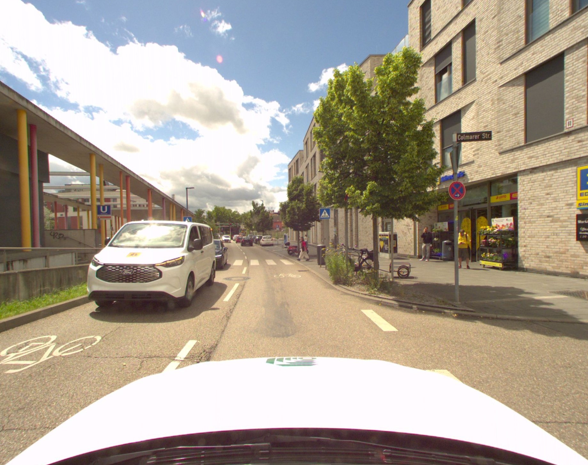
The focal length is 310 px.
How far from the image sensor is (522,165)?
11.3 m

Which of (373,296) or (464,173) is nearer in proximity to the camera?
(373,296)

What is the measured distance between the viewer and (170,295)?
20.1 feet

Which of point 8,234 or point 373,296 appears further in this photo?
point 8,234

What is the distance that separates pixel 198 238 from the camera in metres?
7.25

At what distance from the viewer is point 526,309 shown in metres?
6.13

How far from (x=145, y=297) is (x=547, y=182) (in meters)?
12.5

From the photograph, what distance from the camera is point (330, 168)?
32.3ft

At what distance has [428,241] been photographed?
53.0ft

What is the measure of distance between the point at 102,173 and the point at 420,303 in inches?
805

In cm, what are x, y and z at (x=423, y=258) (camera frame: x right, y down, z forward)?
(681, 136, 1647)

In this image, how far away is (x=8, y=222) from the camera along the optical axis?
12.1 m

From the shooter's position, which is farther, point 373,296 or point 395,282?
point 395,282

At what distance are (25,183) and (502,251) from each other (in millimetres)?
18399

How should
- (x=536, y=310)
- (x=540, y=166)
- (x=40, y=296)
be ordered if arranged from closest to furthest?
(x=536, y=310)
(x=40, y=296)
(x=540, y=166)

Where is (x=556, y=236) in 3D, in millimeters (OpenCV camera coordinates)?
(8499, 150, 10266)

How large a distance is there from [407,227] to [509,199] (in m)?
6.77

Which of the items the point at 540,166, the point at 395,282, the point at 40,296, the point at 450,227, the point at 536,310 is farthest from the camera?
the point at 450,227

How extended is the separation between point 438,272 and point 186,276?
9128mm

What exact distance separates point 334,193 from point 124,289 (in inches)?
281

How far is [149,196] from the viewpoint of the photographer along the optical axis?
2864 centimetres

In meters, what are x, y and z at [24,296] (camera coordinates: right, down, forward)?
(-5.90, 1.37, 6.60)

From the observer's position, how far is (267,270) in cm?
1437
